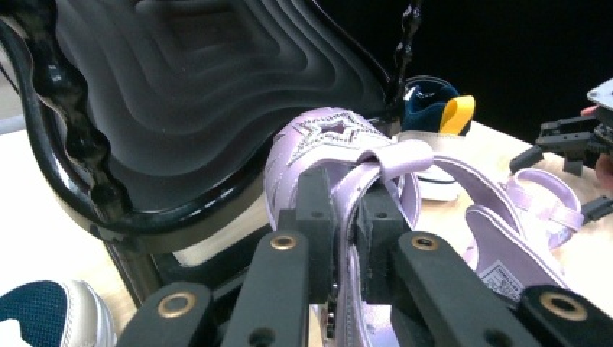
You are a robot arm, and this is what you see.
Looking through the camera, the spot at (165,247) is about 16.5 cm away.
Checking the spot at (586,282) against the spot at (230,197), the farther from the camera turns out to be the spot at (586,282).
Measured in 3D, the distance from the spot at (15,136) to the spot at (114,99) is 29.3 cm.
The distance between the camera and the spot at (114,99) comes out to 19.9 cm.
